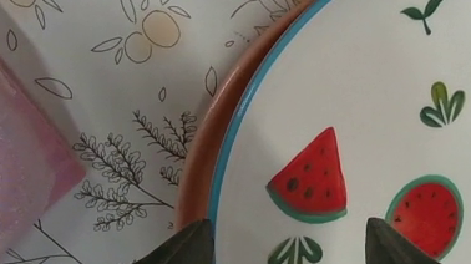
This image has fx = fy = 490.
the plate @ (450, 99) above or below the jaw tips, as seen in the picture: Above
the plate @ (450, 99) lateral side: Right
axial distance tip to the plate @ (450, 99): 0.066 m
